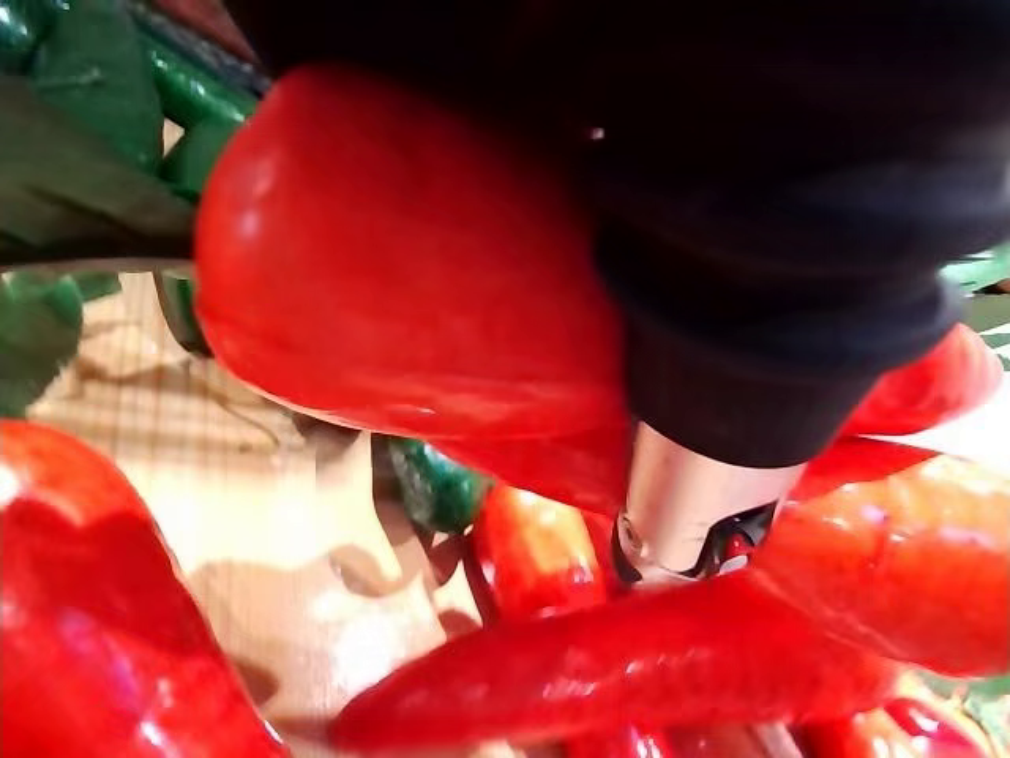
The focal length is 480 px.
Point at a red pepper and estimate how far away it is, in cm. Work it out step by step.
Position in the image: (395, 269)
Edge pixels: (205, 188), (618, 353)
Span in the image = sqrt((618 - 205)^2 + (353 - 188)^2) = 445 px
Real span ≈ 6.5 cm
Depth = focal length * real span / span in the image = 480 * 6.5 / 445 = 7.0 cm
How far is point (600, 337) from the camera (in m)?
0.074
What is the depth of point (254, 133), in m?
0.064
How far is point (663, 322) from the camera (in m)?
0.063
